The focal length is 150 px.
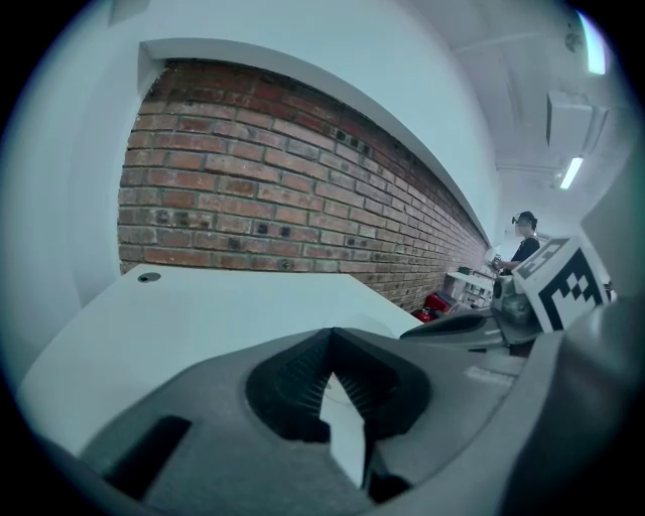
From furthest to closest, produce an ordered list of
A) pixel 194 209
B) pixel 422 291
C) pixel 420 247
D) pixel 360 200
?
pixel 422 291 → pixel 420 247 → pixel 360 200 → pixel 194 209

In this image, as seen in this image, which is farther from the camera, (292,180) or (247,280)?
(292,180)

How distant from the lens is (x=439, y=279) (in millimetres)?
1298

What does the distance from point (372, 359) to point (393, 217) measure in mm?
797

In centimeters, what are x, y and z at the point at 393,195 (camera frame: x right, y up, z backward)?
(34.8, 31.9, -70.3)

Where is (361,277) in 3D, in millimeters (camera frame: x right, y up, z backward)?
(181, -101, -744)

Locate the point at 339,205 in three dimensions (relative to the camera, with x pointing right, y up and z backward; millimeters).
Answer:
(56, 208, -581)

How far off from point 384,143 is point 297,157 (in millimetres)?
447

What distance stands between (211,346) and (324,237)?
0.490 m

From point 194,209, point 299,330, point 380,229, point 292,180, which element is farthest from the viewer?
point 380,229

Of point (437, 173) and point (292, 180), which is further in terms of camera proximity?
point (437, 173)

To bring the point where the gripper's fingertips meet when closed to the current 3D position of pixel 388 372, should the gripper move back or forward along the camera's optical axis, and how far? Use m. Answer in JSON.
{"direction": "back", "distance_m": 0.054}

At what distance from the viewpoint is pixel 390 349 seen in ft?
0.229

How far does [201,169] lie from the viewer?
1.107ft

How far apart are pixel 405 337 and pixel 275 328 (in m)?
0.236

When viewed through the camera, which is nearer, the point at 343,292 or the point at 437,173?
the point at 343,292

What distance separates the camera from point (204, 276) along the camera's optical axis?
0.373 metres

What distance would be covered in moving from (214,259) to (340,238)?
471 mm

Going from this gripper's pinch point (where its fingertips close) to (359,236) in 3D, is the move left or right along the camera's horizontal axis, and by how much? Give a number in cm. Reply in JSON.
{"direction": "right", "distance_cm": 14.5}

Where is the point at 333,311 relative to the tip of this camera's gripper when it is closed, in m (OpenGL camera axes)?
(0.013, -0.086, -0.267)

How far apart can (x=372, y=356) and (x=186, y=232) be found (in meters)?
0.548

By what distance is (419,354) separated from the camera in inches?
2.28

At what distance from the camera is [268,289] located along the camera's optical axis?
0.409m

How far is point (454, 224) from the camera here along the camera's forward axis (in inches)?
46.18

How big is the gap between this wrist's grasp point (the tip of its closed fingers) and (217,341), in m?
0.230

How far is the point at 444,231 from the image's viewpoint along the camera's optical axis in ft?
3.595

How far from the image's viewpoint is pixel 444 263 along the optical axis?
1.262 meters
